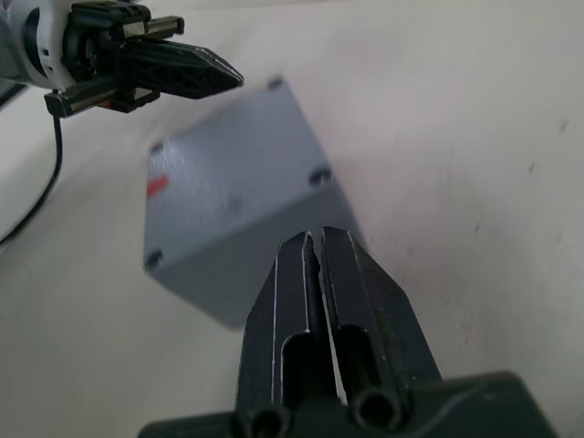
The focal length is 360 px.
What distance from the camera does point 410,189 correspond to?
150mm

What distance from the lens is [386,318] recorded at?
6.4 centimetres

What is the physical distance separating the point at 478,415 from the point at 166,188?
0.11 metres

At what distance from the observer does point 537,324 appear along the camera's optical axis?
0.11 m

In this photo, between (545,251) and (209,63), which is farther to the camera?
(209,63)

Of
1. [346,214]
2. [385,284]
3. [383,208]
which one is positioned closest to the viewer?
[385,284]

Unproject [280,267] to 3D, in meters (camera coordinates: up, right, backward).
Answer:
(-0.013, -0.003, -0.093)

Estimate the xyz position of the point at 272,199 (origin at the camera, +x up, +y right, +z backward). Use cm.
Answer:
(0.5, -0.6, -10.1)

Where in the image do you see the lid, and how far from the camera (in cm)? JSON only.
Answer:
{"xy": [239, 174], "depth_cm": 11.3}

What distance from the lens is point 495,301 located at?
11.5cm

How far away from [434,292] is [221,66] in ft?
0.49

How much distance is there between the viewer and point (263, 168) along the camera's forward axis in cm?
11.0

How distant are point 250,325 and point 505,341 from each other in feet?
0.27

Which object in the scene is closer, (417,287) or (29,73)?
(417,287)

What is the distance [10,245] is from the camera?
0.683 ft

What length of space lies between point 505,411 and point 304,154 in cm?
7.7

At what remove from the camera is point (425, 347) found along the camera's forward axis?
62 millimetres

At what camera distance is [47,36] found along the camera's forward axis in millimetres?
189
